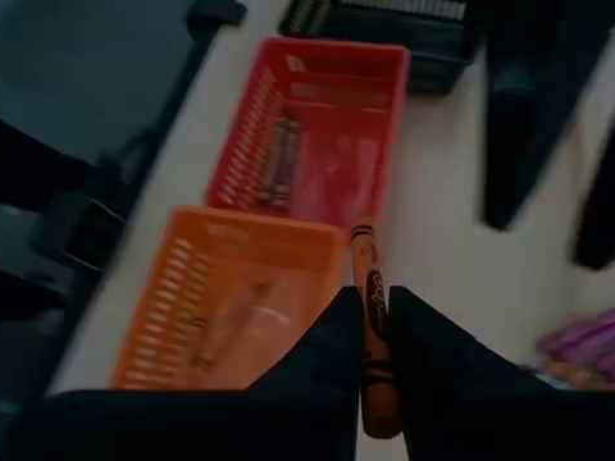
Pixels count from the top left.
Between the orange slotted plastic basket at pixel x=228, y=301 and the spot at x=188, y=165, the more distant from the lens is the spot at x=188, y=165.
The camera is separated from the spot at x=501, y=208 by one hundred nine millimetres.
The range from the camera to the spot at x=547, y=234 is two hundred eighty-seven millimetres.
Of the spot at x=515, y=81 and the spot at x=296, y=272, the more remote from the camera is the spot at x=296, y=272.
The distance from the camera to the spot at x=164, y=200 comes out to three hundred forty-three millimetres.
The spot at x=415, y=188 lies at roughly three hundred sixteen millimetres from the camera.
